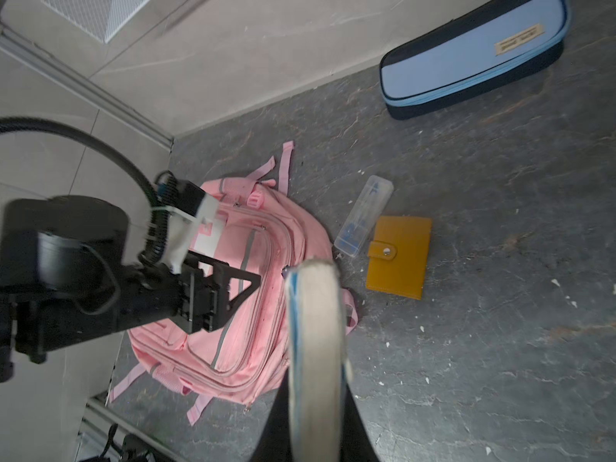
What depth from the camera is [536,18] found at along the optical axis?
32.4cm

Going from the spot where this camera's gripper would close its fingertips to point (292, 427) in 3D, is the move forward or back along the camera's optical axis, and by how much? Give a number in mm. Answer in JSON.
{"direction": "back", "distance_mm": 29}

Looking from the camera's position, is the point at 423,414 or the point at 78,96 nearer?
the point at 423,414

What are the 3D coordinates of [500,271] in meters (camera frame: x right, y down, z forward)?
(0.235, 0.046, 0.310)

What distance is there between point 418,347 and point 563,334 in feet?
0.487

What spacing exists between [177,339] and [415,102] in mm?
542

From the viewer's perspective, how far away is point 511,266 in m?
0.305

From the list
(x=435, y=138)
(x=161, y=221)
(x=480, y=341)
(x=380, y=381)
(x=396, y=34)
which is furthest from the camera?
(x=396, y=34)

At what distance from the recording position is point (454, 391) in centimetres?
30.2

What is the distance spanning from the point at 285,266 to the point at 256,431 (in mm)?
253

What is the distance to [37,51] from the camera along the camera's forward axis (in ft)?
2.018

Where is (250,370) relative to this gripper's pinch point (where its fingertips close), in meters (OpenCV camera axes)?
(-0.085, 0.138, 0.284)

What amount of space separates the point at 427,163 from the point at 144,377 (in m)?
0.718

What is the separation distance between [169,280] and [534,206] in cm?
43.0

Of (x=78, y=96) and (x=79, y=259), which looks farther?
(x=78, y=96)

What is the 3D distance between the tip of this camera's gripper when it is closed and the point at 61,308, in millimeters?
222

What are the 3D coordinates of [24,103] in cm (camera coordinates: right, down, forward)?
(-65.2, -27.7, 61.3)

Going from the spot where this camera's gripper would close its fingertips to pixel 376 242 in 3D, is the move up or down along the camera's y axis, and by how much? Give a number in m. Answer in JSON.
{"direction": "up", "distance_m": 0.034}

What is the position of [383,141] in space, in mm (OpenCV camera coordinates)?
(130, -145, 443)

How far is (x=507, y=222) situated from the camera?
0.319 metres

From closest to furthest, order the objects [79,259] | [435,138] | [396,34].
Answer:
[79,259]
[435,138]
[396,34]

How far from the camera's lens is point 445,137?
38.9 centimetres

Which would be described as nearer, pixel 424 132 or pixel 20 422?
pixel 424 132

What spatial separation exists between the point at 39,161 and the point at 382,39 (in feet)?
2.661

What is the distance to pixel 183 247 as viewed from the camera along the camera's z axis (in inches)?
11.18

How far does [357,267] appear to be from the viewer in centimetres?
40.9

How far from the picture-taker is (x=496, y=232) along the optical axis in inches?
12.68
